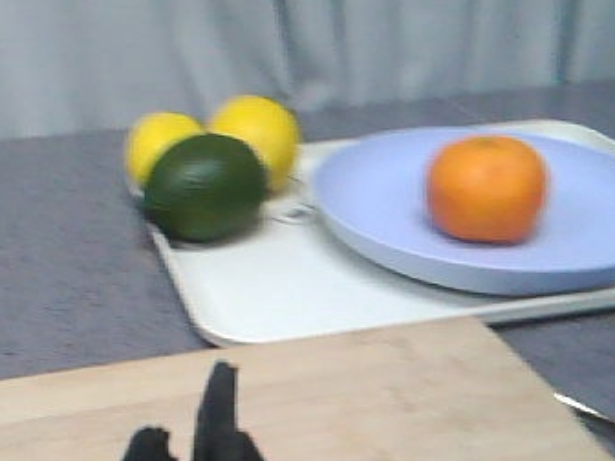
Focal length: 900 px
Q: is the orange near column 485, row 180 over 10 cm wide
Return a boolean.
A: False
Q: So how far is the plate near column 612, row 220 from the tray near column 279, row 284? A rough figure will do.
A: 24 cm.
